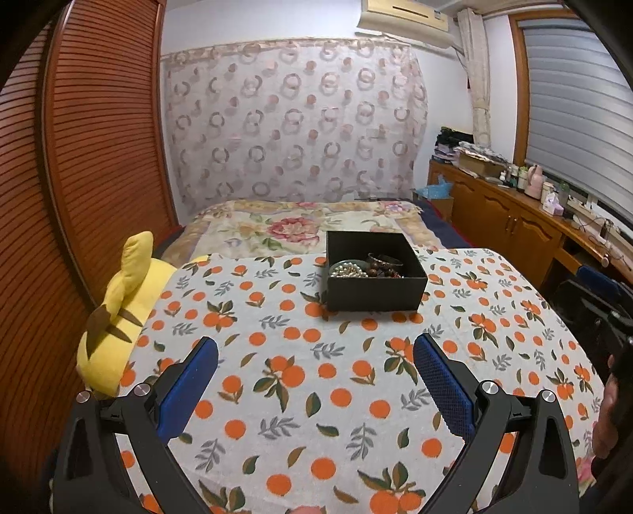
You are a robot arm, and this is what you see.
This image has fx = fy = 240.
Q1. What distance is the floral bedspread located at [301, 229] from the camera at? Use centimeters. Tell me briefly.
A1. 119.4 centimeters from the camera.

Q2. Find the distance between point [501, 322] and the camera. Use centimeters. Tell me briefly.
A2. About 28.4 centimeters from the camera.

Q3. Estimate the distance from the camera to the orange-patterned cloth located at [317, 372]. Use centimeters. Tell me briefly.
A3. 24.2 centimeters from the camera.

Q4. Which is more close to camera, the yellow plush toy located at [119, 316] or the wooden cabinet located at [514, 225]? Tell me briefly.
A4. The yellow plush toy is the nearer one.

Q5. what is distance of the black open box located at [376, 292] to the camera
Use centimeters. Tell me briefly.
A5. That's 29.6 centimeters.

